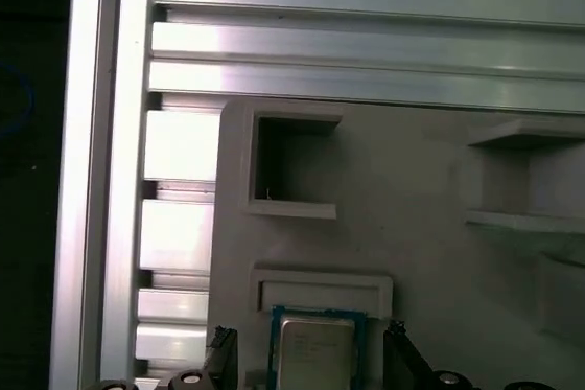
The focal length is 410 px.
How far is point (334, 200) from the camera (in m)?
0.179
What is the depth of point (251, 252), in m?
0.178
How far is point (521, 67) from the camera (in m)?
0.187
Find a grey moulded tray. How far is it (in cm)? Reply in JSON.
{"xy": [536, 176], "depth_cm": 17.1}
